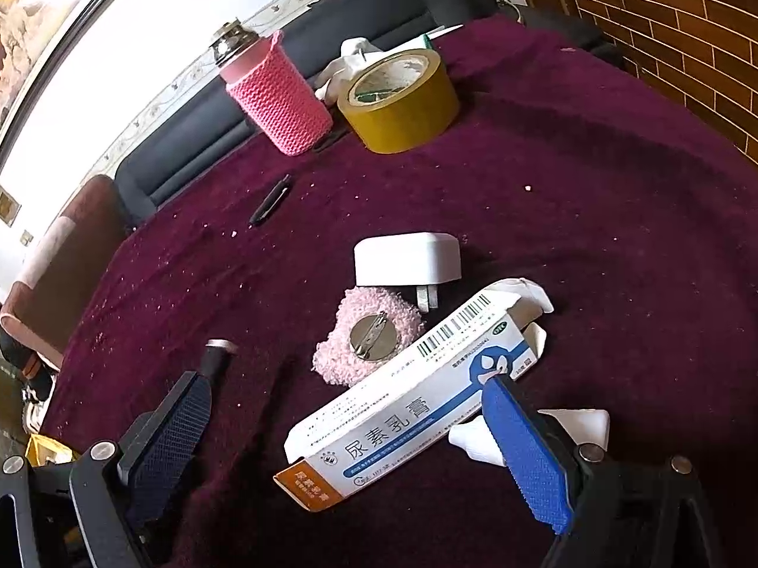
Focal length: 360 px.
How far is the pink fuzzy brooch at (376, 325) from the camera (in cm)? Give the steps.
True span: about 5.1 cm
Edges: (345, 384), (394, 293)
Apparent span = sqrt((394 - 345)^2 + (384 - 293)^2) = 103 px
Distance from the camera = focal length * true span / apparent span = 360 * 5.1 / 103 = 17.8 cm
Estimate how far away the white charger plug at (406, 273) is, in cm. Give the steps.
True span: about 5.4 cm
Edges: (355, 276), (461, 270)
Apparent span = sqrt((461 - 355)^2 + (276 - 270)^2) = 106 px
Distance from the camera = focal length * true span / apparent span = 360 * 5.4 / 106 = 18.3 cm
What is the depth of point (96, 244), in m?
1.431
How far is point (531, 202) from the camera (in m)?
0.192
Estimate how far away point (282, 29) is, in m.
1.178
